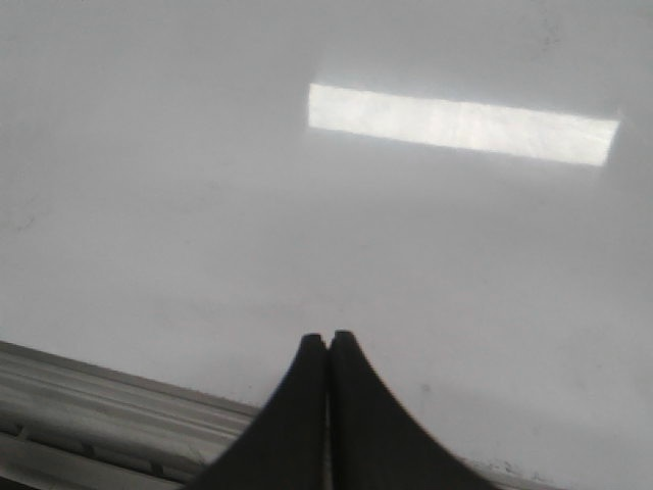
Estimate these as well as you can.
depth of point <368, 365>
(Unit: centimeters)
roughly 9.6 cm

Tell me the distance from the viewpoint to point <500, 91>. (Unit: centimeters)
roughly 17.3 cm

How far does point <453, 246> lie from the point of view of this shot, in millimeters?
roughly 165 mm

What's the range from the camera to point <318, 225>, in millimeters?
roughly 168 mm

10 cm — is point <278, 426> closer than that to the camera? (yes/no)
yes

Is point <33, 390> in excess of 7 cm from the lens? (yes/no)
yes

